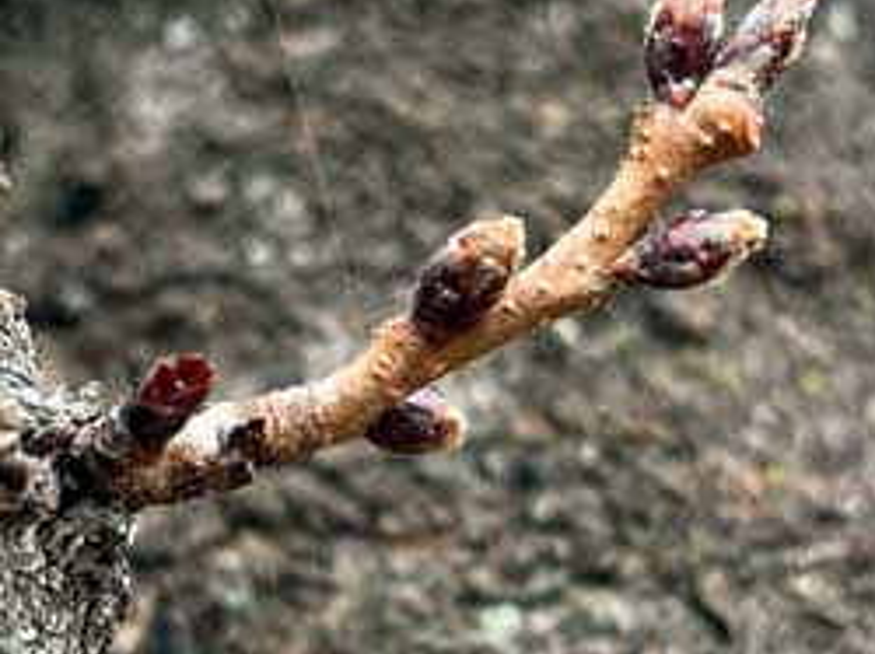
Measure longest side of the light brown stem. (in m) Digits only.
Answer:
0.03
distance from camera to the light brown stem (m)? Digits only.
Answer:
0.15
